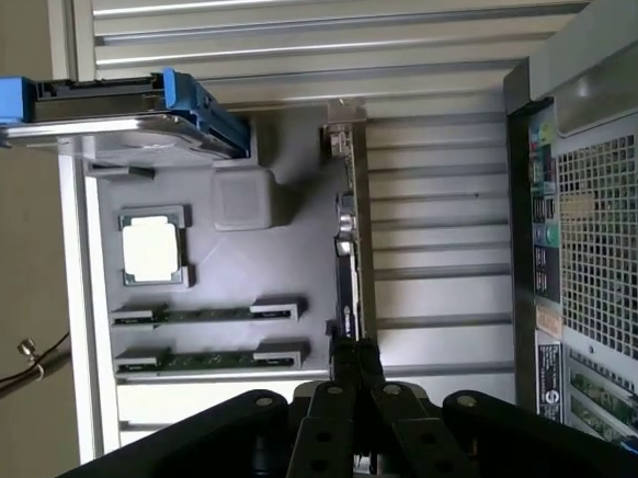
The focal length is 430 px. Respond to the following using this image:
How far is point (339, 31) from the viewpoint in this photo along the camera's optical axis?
1.101 feet

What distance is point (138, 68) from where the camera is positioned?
347 mm

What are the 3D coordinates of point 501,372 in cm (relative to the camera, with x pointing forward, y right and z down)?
(34.0, 14.5, 10.6)

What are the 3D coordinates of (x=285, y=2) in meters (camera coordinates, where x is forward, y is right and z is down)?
(0.337, -0.026, -0.186)

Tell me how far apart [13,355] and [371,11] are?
142.0 cm

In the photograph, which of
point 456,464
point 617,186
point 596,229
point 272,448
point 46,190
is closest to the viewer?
point 456,464

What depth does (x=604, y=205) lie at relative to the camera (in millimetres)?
229

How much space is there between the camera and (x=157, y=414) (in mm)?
358

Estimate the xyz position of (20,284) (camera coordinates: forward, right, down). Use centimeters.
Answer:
(124.6, -86.9, 13.3)

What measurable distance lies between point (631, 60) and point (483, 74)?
0.144m

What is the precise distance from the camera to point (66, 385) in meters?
1.236

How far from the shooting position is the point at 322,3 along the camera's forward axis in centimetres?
33.5

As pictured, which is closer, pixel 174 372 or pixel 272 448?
pixel 272 448

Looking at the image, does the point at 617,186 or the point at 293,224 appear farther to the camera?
the point at 293,224

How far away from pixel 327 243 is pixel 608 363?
19.3cm

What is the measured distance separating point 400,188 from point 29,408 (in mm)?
1391

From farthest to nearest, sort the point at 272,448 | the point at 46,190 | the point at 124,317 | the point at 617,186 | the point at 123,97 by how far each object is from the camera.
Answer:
the point at 46,190 > the point at 124,317 > the point at 617,186 > the point at 123,97 > the point at 272,448

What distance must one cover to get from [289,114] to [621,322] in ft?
0.832

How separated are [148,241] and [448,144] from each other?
0.799 feet

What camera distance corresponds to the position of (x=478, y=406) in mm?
102

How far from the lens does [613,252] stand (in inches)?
8.80

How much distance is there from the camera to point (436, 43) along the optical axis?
330mm

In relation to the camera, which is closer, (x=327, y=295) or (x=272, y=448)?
(x=272, y=448)
